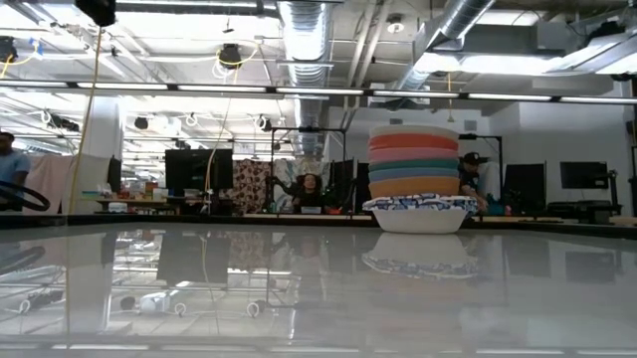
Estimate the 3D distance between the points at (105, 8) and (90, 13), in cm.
3.2
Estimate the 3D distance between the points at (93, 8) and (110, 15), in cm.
2.6
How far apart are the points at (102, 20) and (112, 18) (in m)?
0.01
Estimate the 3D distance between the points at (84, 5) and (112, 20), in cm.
3.5
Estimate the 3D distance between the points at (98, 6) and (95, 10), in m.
0.007
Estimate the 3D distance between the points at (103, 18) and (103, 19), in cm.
0.2
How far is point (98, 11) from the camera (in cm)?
42.6
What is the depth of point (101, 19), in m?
0.44
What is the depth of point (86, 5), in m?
0.42
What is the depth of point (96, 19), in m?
0.43
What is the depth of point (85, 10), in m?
0.42
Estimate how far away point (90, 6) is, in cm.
41.8
